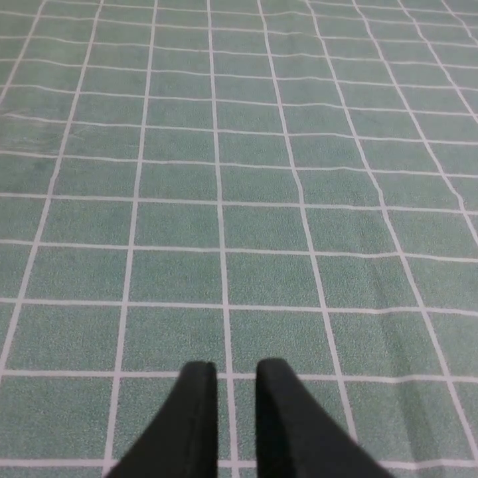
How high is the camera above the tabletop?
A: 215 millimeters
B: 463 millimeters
A
